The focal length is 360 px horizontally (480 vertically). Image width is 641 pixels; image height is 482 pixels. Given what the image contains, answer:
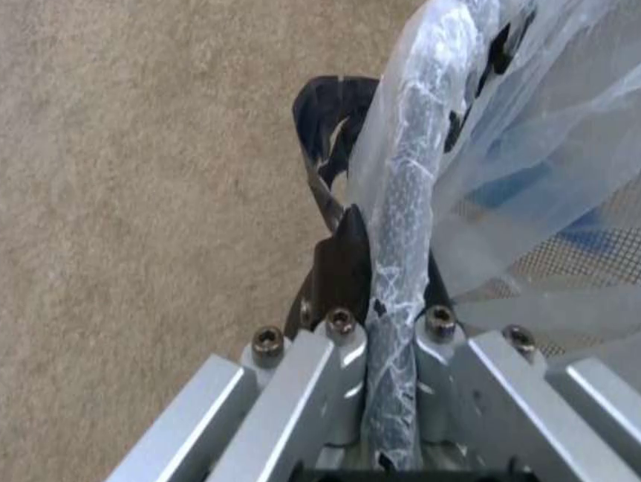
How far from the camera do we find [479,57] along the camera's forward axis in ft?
0.37

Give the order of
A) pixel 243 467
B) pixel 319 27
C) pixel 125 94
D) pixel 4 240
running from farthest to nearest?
pixel 319 27 > pixel 125 94 > pixel 4 240 > pixel 243 467

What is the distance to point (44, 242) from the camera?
1.198ft

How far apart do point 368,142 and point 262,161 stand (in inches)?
11.60

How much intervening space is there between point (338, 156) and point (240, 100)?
0.977 feet

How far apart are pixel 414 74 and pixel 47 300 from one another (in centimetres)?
38.8

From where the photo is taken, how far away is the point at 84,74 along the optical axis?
41.3cm

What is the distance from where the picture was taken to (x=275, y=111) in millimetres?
426

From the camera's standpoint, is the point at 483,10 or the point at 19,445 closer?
the point at 483,10

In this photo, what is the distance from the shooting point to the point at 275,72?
0.44 metres

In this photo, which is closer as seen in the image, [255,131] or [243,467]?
[243,467]

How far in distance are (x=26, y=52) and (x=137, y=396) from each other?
0.32 meters

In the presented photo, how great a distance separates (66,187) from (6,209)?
0.06 metres

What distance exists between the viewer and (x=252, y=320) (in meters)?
0.37

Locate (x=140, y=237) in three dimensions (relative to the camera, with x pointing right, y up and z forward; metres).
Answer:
(-0.183, 0.003, 0.376)

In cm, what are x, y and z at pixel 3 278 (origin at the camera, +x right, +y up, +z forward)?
(-30.1, -2.7, 35.4)

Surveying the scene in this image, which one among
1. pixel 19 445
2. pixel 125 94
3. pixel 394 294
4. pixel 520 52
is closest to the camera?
pixel 394 294

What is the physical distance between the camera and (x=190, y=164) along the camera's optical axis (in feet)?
1.31

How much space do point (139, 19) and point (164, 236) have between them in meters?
0.21

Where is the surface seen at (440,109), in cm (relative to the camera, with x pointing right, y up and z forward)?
(3.5, 2.8, 10.3)

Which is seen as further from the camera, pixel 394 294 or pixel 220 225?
pixel 220 225

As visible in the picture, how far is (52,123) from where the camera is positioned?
395 mm

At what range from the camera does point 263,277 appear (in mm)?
380
